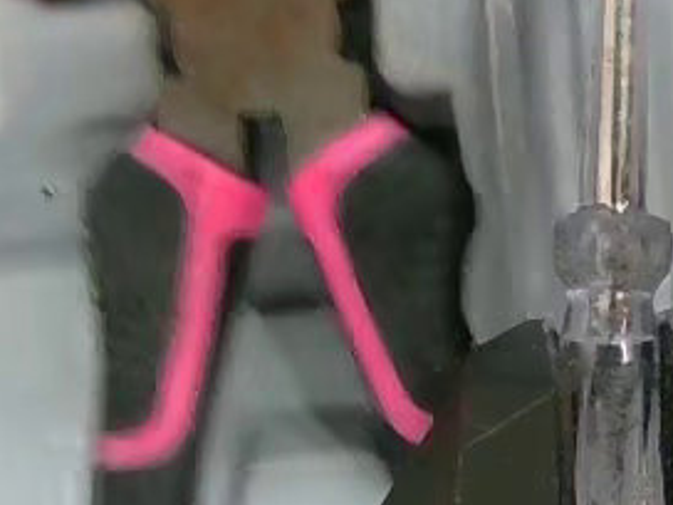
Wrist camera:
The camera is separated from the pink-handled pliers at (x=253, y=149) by 13.0 centimeters.
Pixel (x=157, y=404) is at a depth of 12.8 centimeters.
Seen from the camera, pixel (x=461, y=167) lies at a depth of 12.4 centimeters.
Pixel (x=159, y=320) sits 12.7 centimeters from the camera.
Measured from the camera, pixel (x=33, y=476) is 13.7 centimeters away.
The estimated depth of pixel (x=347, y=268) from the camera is 12.2 centimeters.
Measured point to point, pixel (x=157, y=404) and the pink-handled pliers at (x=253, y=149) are 3.5 centimeters apart.
